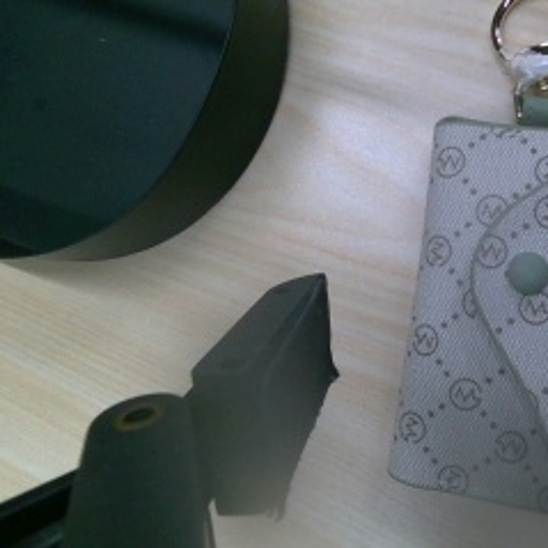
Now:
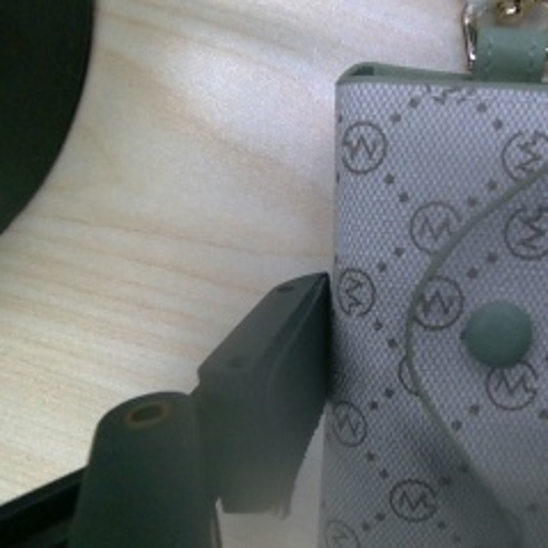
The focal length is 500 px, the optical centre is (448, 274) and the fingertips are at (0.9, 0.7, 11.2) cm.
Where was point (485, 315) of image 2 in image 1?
[520, 261]
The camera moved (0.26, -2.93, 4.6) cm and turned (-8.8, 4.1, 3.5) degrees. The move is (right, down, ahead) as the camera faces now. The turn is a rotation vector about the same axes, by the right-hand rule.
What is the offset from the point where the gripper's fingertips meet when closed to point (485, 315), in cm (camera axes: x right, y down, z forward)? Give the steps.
Same point in image 1: (520, 261)
Lens distortion: small
Without the rotation = (520, 261) rotated by (8.8, -4.1, -3.5) degrees = (481, 180)
Parallax in y = 180 - 315 = -135 px
Pixels from centre = 180 - 274 = -94 px
Depth = (focal length * move down - pixels from centre * move ahead) / parallax = (500 * (-2.93) - (-94) * 4.6) / (-135) = (-1465 - (-432.4)) / (-135) = -1032.6 / (-135) = 7.6 cm
Right of the camera = (x - centre x) * depth / focal length = (485 - 448) * 7.6 / 500 = 0.6 cm
Down from the camera = (y - centre y) * depth / focal length = (315 - 274) * 7.6 / 500 = 0.6 cm
Offset = (right, down, depth) - fingertips = (0.6, 0.6, 7.6) - (0.9, 0.7, 11.2) = (-0.3, -0.1, -3.6) cm
Between the fingers? maybe
